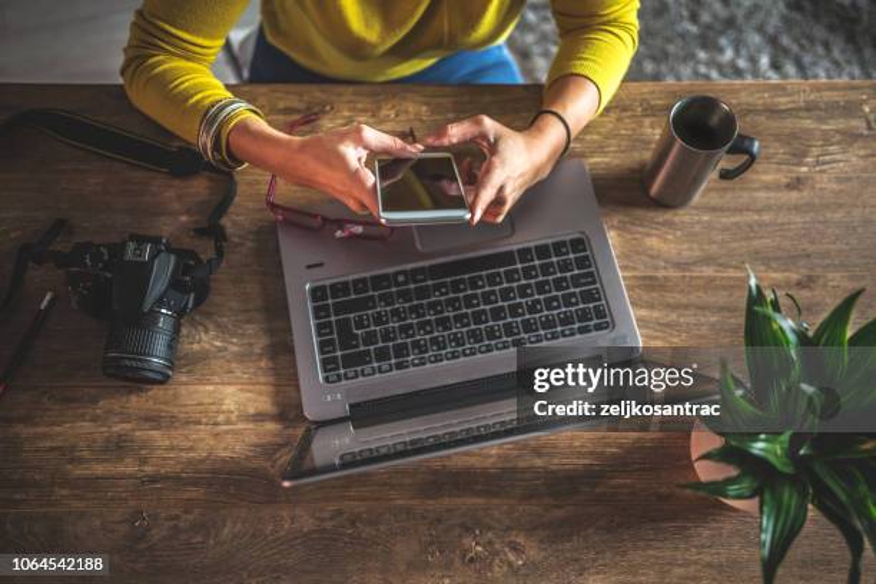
[INFO] width (the stainless steel mug located at <696, 151>) (cm): 9.3
[INFO] the laptop keyboard located at <454, 308> end-to-end length (cm): 30.5
[INFO] spatial distance the silver laptop located at <450, 298> to the smartphone located at <420, 191> (cm): 11.9
